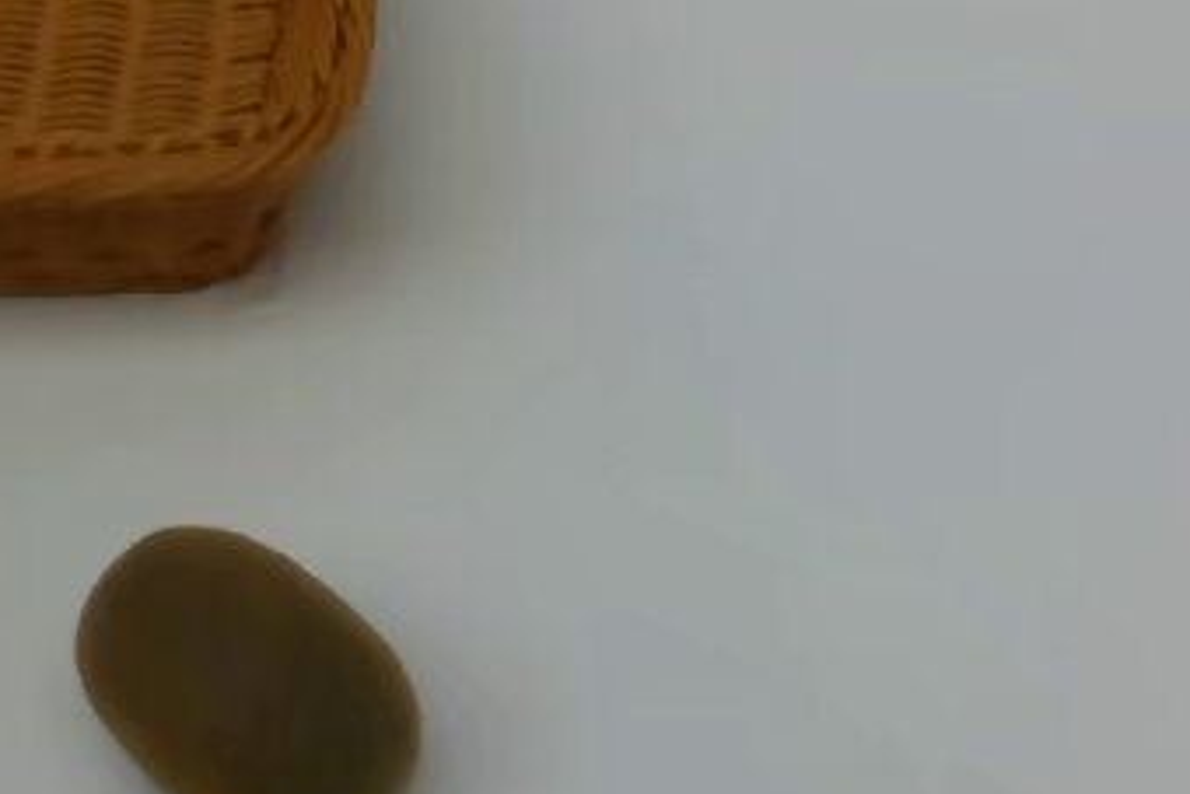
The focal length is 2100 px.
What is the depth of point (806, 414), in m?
0.521
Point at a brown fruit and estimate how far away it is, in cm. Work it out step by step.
Position in the image: (232, 669)
Edges: (158, 780), (339, 600)
Span in pixels = √((339 - 158)² + (780 - 600)²) = 255 px
Real span ≈ 5.2 cm
Distance = focal length × real span / span in pixels = 2100 × 5.2 / 255 = 42.8 cm
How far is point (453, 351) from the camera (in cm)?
54.5
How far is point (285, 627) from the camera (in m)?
0.432
